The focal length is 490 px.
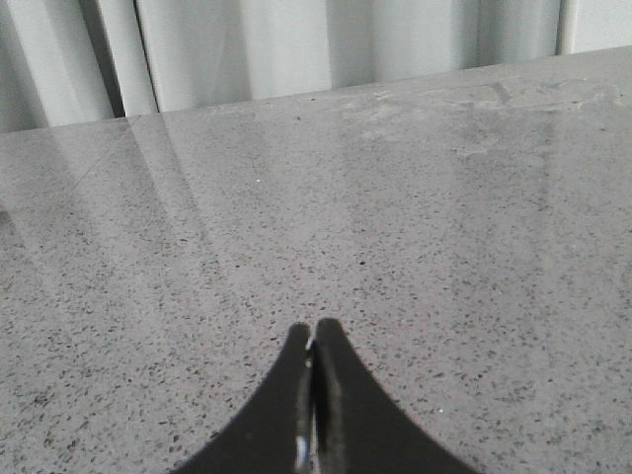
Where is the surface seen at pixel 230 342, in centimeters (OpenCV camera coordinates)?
(-3.9, 5.6, 23.4)

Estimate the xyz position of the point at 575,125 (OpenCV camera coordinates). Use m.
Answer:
(0.224, -0.085, 0.419)

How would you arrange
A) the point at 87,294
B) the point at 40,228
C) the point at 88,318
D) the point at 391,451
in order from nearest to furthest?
the point at 391,451 → the point at 88,318 → the point at 87,294 → the point at 40,228

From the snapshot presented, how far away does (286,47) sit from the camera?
619 millimetres

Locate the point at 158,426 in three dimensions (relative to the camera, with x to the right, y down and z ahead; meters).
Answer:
(-0.062, 0.080, 0.196)

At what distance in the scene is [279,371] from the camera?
0.09m

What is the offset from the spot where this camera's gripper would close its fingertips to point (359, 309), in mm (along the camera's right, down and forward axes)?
(21, 10, 126)

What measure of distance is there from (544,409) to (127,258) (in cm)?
25.2

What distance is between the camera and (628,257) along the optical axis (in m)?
0.25

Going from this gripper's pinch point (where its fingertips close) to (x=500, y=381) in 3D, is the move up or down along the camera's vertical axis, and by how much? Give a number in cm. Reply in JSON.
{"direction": "down", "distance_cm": 3.0}

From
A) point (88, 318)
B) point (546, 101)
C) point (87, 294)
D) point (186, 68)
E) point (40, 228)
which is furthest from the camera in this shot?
point (186, 68)

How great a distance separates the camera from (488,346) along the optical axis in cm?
21.0

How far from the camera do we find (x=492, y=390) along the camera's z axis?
0.624 ft

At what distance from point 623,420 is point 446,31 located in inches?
21.69

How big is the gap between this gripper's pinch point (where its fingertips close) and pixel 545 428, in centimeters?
10.6

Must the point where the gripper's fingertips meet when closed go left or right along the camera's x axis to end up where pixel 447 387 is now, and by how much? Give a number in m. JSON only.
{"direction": "right", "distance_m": 0.051}

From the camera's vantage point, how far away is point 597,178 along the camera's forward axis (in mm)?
331

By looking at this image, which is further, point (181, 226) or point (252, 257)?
point (181, 226)

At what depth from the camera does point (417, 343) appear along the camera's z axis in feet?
0.71

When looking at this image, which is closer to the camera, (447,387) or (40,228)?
(447,387)

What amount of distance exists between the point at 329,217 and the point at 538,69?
0.41 m

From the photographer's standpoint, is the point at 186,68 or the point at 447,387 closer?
the point at 447,387

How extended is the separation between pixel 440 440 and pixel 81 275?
0.774 ft

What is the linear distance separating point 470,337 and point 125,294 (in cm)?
18.9

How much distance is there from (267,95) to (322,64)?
0.08 metres

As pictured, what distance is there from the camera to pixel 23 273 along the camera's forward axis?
12.52 inches

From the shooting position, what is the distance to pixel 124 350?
239mm
